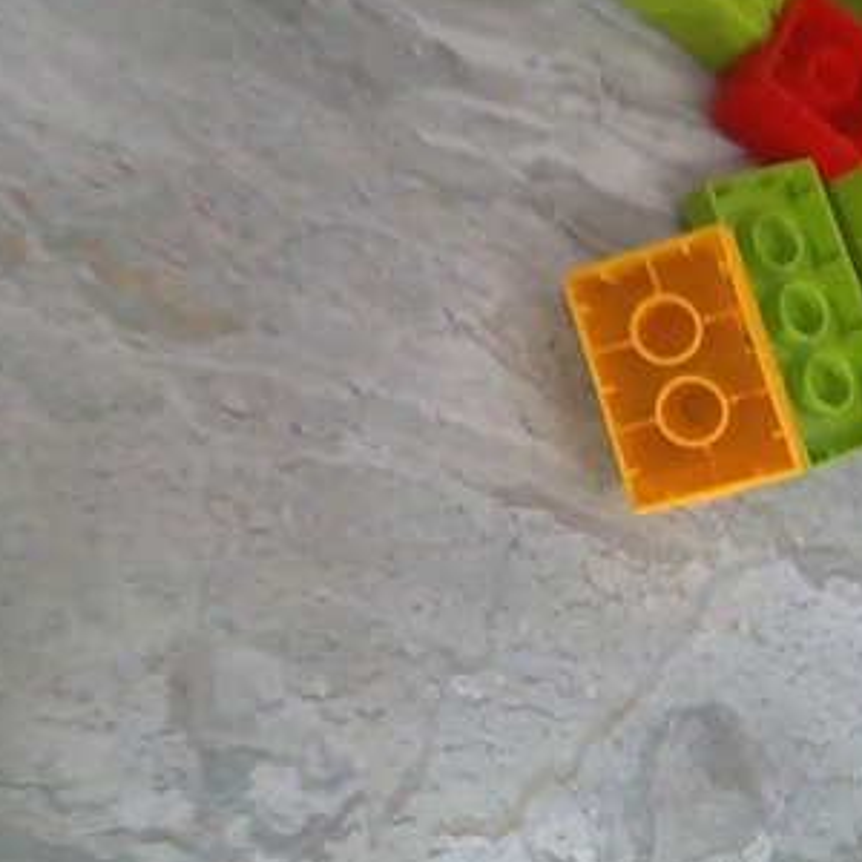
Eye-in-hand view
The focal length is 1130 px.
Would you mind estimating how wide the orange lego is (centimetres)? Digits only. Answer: 3.3
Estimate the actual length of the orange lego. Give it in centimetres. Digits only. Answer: 4.8
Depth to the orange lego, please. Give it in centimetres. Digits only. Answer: 21.6
